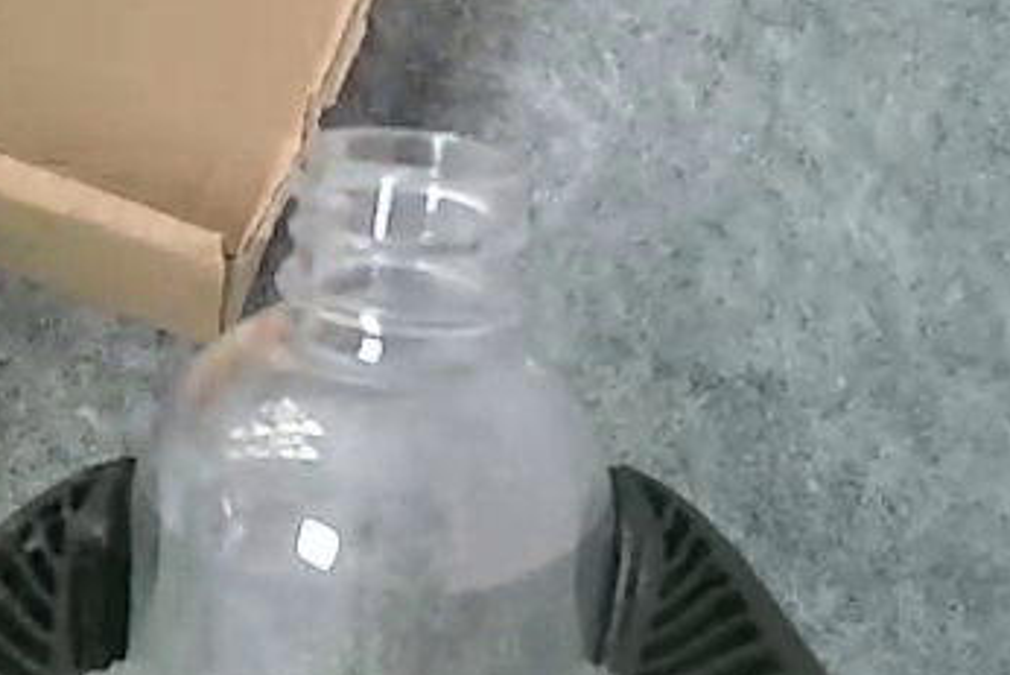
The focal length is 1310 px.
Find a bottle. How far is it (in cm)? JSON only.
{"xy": [372, 486], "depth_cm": 11.4}
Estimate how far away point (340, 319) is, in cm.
11.9
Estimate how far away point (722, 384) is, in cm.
21.4
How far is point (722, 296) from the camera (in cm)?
21.8
